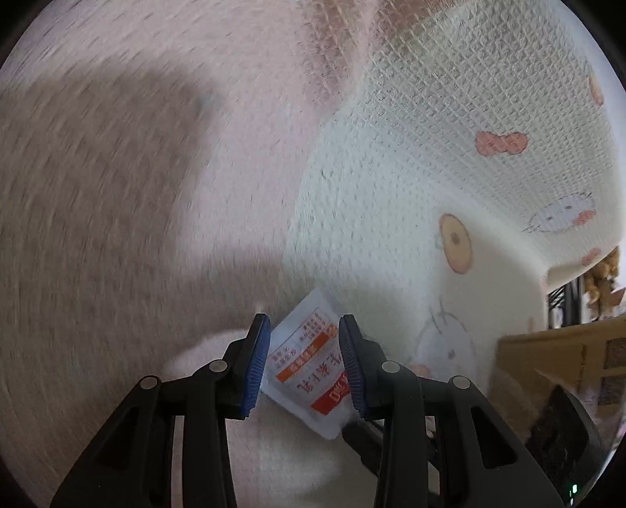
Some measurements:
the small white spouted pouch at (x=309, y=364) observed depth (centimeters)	12.8
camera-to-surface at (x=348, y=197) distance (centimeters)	16.7
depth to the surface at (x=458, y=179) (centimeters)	20.0
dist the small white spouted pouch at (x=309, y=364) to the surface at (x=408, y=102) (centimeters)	19.2
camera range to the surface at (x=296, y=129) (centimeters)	12.9
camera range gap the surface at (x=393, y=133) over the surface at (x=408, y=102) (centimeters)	2.6
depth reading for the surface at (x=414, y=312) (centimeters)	17.1
